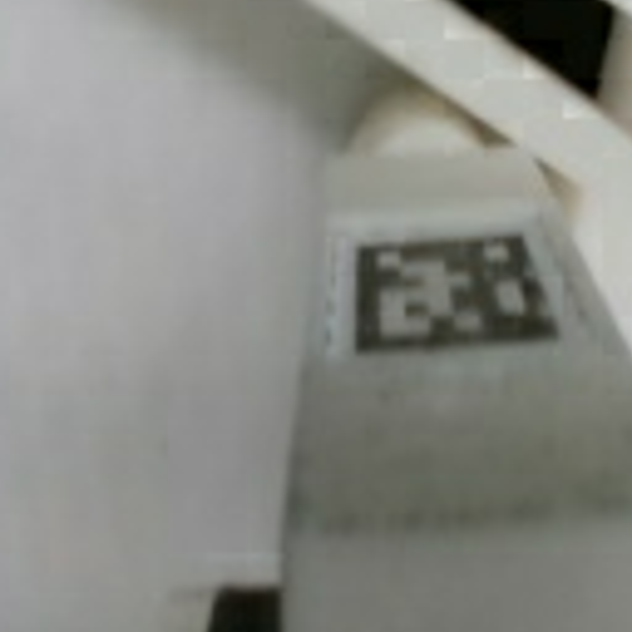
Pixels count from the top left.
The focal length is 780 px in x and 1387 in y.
Operator: Pixel column 140, row 229 is how far from the camera (cm)? Reply in plain English.
Robot: From where the picture was taken, pixel column 140, row 229 is about 14.3 cm away.
Operator: How far away does pixel column 2, row 466 sit from the point where this was shot (cm)? Reply in plain English.
Robot: The camera is separated from pixel column 2, row 466 by 15.3 cm.
Operator: So how far is pixel column 27, row 278 from pixel column 2, row 466 (cm)? Reply in plain English.
Robot: Measured point to point, pixel column 27, row 278 and pixel column 2, row 466 are 2.1 cm apart.
Operator: Estimate the distance from the camera to pixel column 27, row 278. [cm] Reply in plain English.
Robot: The depth of pixel column 27, row 278 is 14.7 cm.
